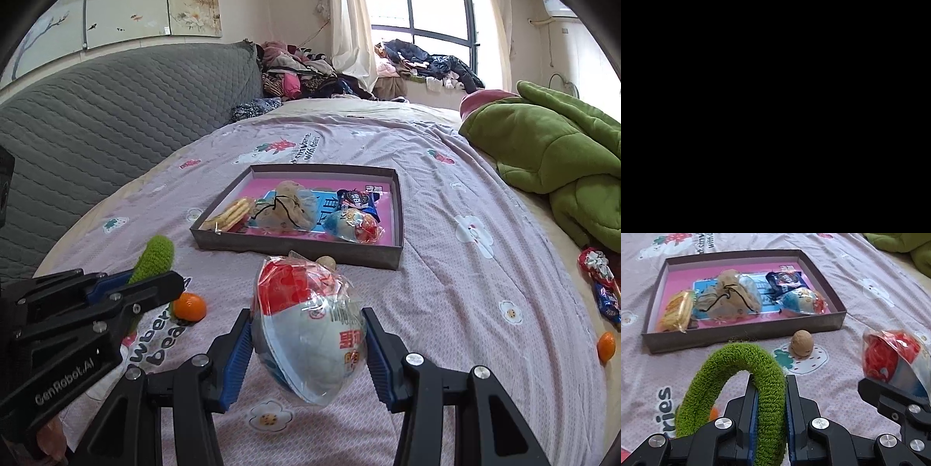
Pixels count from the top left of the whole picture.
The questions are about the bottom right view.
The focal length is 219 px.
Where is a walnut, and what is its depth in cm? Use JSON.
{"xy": [802, 343], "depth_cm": 27.5}
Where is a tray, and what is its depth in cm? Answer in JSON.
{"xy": [742, 333], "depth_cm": 29.3}
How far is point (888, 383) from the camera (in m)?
0.12
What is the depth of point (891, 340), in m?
0.13
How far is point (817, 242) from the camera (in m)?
0.58
